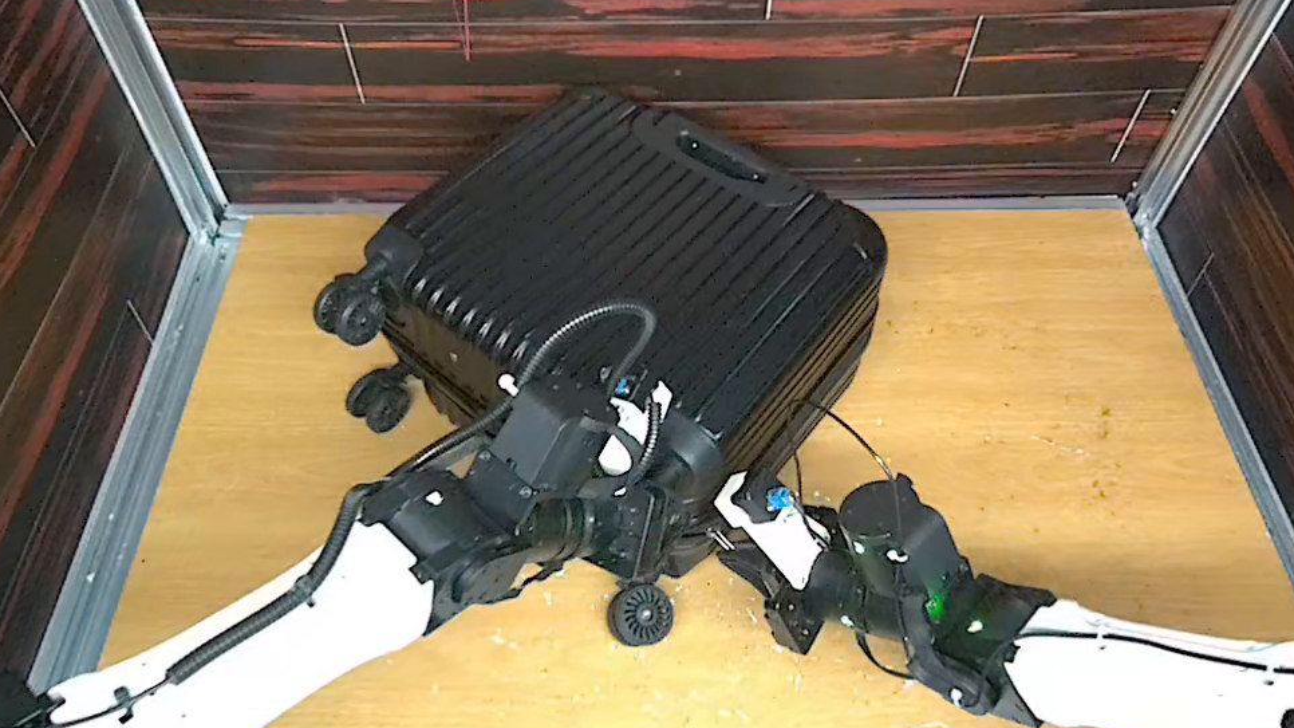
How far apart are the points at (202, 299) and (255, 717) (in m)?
0.794
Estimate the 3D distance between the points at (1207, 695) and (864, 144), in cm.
76.2
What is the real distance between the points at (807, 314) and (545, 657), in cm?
38.6
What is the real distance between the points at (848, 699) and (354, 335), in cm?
54.2
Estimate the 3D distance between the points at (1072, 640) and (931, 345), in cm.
53.3
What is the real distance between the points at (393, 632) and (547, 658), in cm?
38.3
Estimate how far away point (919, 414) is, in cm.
105.9
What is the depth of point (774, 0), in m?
1.018
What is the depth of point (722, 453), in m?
0.781
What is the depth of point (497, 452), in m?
0.613
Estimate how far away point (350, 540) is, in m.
0.530
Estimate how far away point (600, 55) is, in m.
1.063
